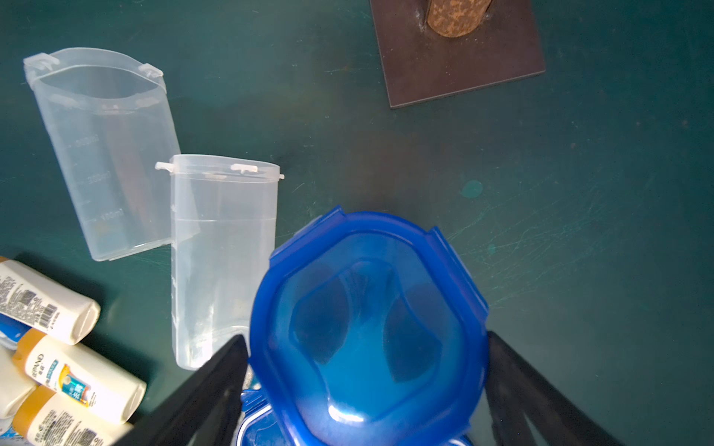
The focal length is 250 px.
If the end effector should aim straight at the blue lid located at (370, 344), what in-plane move is needed? -> Right 0.4 cm, up 0.1 cm.
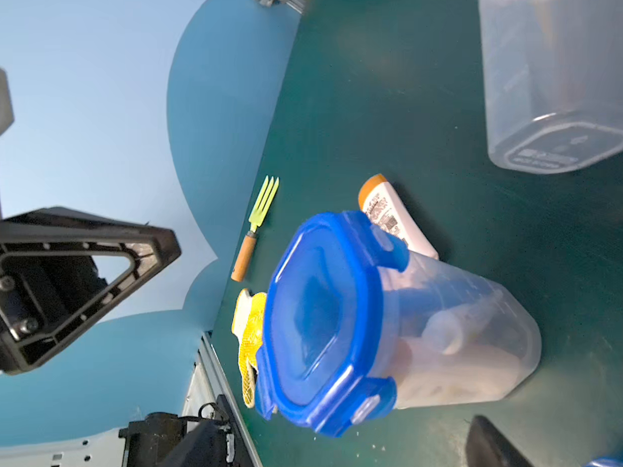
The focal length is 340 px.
If the end effector should aim straight at the blue lid located at (325, 295), what in-plane move is needed? -> Left 0.5 cm, up 0.9 cm.
